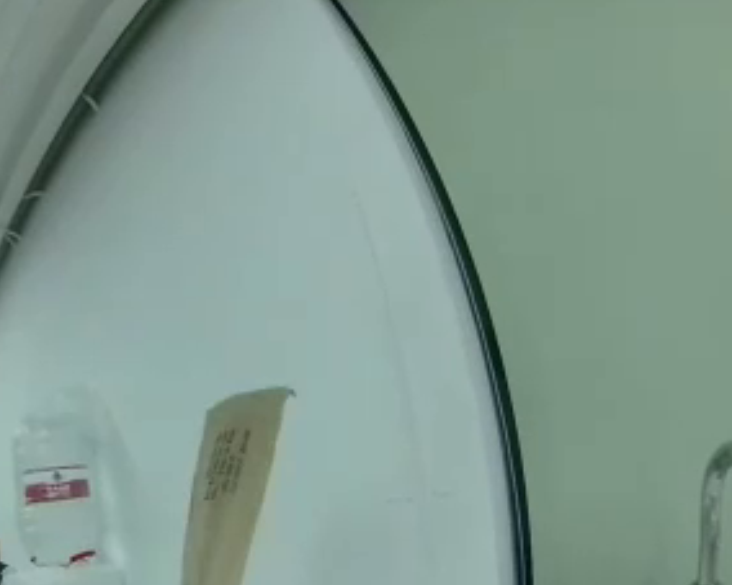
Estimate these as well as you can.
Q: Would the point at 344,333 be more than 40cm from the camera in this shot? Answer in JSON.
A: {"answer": true}
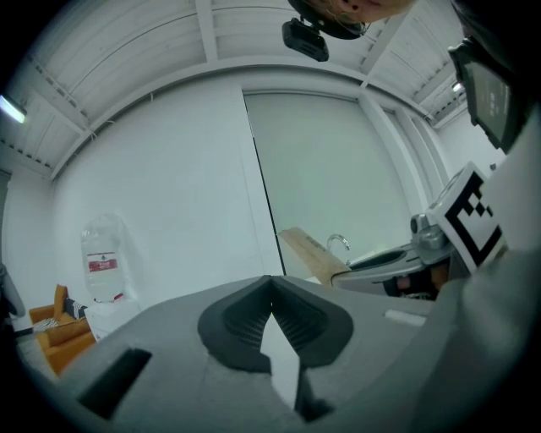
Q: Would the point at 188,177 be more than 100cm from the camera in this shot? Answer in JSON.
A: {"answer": false}
